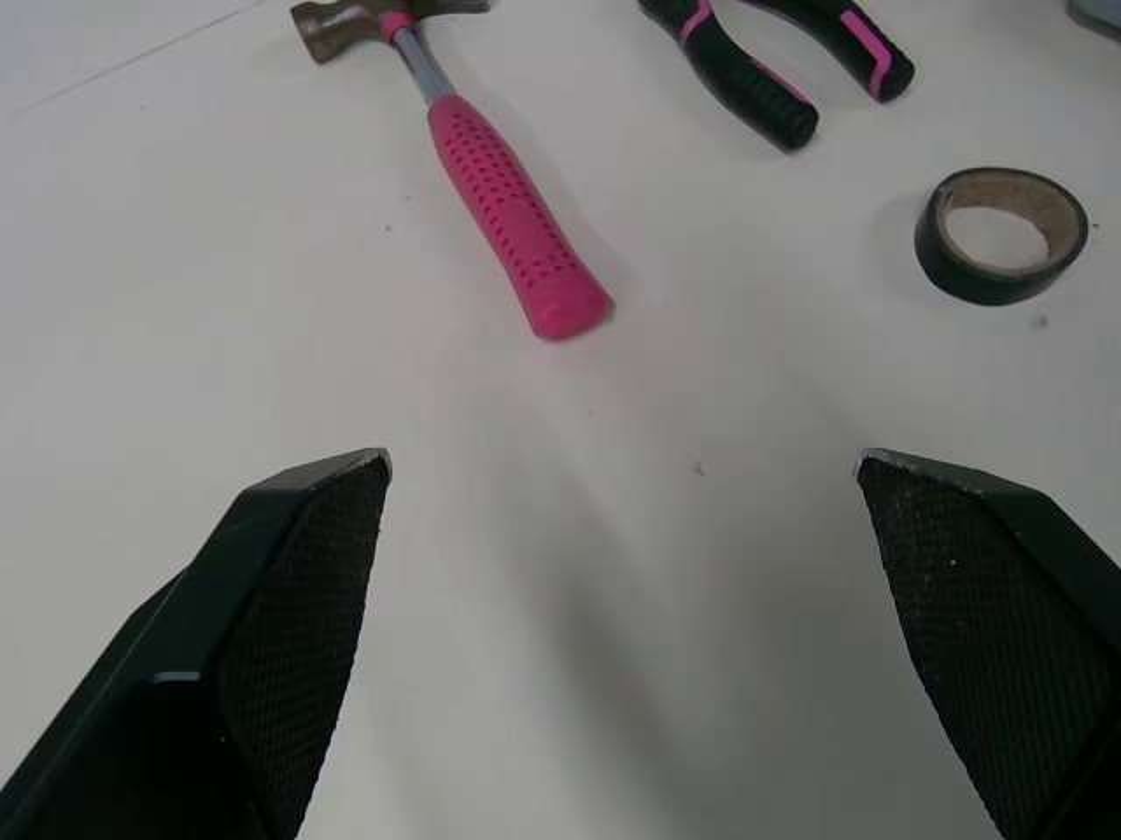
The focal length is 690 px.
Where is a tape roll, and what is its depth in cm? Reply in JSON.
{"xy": [1022, 193], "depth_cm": 19.7}
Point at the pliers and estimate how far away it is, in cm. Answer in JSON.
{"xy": [754, 91], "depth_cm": 22.0}
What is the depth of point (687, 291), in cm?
20.3
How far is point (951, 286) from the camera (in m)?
0.191
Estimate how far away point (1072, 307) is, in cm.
18.5
